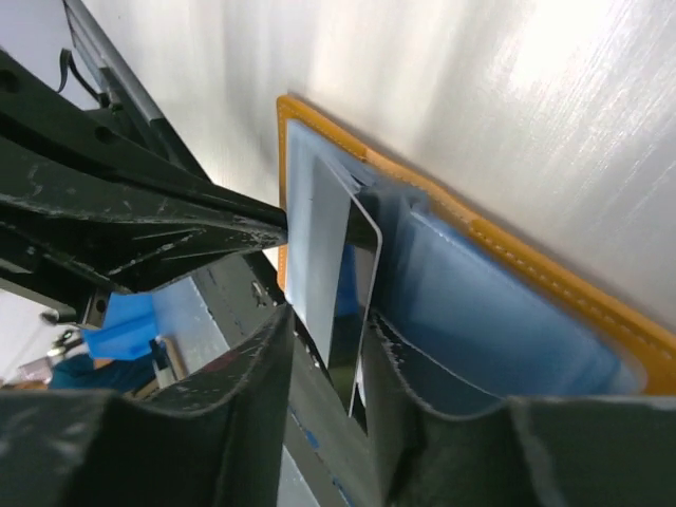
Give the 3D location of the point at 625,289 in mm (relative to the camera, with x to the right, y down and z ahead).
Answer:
(59, 7, 84)

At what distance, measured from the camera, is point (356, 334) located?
14.7 cm

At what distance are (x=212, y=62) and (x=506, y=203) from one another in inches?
7.28

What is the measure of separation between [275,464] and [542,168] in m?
0.091

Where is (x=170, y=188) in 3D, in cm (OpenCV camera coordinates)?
(-6.7, -2.7, 16.5)

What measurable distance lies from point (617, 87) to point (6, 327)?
2.743 m

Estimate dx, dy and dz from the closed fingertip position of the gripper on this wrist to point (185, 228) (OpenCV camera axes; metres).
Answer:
(-0.061, -0.032, 0.027)

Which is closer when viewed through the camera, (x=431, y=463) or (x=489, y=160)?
(x=431, y=463)

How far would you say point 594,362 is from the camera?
0.087 metres

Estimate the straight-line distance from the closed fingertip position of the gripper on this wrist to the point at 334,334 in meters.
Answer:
0.018

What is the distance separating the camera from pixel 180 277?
19.9 centimetres

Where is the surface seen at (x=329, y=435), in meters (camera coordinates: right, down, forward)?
(-0.005, 0.103, 0.237)

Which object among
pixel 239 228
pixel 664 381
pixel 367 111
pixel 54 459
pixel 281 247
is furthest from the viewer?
pixel 281 247

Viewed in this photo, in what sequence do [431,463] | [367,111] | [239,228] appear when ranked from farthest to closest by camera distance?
[239,228]
[367,111]
[431,463]

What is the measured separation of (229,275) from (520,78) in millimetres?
246

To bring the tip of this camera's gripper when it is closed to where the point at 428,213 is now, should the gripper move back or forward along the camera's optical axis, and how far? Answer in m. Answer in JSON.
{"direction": "back", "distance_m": 0.031}

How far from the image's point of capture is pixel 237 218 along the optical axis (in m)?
0.176

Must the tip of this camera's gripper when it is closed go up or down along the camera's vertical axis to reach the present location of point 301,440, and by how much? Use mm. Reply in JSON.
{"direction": "down", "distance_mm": 101}

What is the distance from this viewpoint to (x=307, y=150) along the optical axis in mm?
156

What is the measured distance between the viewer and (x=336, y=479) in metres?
0.246

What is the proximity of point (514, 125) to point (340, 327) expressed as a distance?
0.311ft

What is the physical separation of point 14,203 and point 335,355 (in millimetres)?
122

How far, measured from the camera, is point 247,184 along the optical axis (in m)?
0.230

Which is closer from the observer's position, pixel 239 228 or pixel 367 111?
pixel 367 111

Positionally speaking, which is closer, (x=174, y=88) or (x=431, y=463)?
(x=431, y=463)

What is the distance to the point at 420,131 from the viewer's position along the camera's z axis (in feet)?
0.381

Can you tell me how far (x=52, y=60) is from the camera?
0.596m
